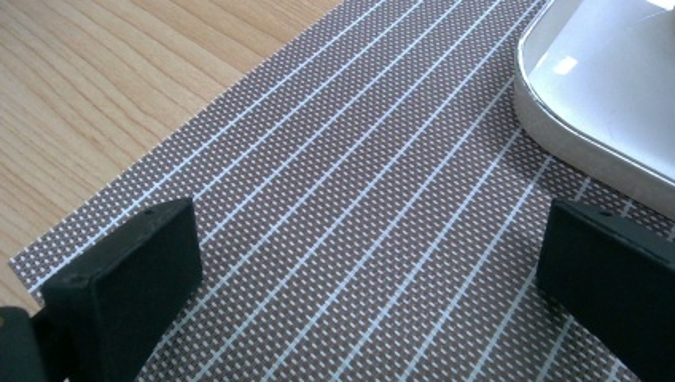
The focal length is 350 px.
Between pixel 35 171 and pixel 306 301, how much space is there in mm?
99

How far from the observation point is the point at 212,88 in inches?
4.96

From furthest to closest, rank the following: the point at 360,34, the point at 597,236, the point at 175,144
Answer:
the point at 360,34, the point at 175,144, the point at 597,236

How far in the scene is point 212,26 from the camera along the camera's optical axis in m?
0.141

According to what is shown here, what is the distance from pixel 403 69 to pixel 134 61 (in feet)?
0.340

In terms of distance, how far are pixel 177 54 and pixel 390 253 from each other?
0.111 meters

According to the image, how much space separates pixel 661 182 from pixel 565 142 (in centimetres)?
2.3

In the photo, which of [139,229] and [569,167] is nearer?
[139,229]

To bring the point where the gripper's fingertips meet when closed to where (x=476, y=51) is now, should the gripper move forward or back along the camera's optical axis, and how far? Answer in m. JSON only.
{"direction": "forward", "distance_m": 0.020}

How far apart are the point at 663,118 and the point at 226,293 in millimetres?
149

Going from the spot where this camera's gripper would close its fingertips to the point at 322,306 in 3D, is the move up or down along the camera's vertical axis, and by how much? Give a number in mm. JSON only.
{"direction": "down", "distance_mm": 22}

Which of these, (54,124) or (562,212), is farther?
(54,124)

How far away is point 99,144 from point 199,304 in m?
0.068

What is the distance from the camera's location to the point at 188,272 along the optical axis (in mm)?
79

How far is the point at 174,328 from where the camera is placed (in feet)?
0.288

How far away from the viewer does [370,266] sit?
0.095 m

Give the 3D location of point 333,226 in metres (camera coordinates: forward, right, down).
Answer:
(0.101, -0.001, 0.010)

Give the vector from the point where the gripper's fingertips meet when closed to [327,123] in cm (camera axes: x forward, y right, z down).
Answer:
(0.5, -1.2, -3.1)

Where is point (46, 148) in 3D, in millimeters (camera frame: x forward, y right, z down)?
(115, -97, -14)

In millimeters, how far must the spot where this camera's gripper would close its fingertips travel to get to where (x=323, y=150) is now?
25

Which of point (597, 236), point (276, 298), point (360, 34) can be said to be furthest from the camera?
point (360, 34)

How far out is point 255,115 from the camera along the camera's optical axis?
11.9cm

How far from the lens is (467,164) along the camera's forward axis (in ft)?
0.359

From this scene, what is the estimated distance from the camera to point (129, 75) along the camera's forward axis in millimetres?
130

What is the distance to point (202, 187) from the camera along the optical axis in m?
0.107

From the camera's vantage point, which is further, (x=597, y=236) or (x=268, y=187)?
(x=268, y=187)

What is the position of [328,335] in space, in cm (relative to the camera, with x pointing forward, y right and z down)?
(8.7, -0.2, 3.6)
